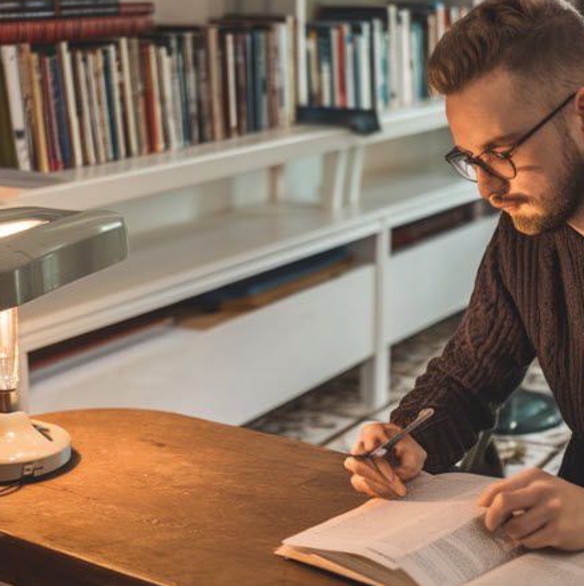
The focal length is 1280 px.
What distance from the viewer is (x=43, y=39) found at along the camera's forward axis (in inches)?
112

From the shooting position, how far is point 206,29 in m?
3.26

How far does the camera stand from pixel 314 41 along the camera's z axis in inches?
146

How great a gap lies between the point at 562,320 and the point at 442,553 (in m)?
0.49

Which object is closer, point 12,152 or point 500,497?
point 500,497

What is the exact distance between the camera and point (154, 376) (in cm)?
299

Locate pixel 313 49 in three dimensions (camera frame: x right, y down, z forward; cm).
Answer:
(6, -70, 369)

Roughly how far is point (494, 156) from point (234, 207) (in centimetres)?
234

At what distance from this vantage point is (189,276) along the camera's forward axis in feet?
9.96

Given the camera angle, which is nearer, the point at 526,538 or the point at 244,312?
the point at 526,538

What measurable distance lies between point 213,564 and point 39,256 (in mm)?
439

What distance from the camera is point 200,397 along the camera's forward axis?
313 cm

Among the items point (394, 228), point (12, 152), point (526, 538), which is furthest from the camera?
point (394, 228)

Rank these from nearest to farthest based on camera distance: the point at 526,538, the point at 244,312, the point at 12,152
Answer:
the point at 526,538
the point at 12,152
the point at 244,312

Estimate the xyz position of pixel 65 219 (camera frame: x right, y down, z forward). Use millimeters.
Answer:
(-293, -96, 1655)

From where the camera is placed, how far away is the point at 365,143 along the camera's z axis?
367 centimetres

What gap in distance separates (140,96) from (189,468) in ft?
5.33

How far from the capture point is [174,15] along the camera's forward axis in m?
3.45

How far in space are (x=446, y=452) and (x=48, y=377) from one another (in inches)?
52.8

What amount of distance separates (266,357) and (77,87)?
887 millimetres

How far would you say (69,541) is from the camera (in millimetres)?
1382

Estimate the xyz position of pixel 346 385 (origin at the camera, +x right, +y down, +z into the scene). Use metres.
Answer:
(0.17, 0.28, 3.95)

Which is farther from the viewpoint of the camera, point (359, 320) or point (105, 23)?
point (359, 320)
